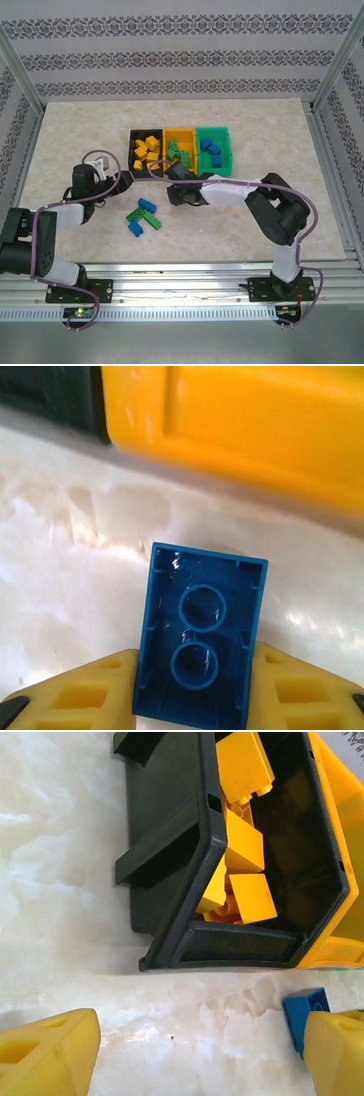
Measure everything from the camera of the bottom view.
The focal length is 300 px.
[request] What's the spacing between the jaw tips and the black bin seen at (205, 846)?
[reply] 6.2 centimetres.
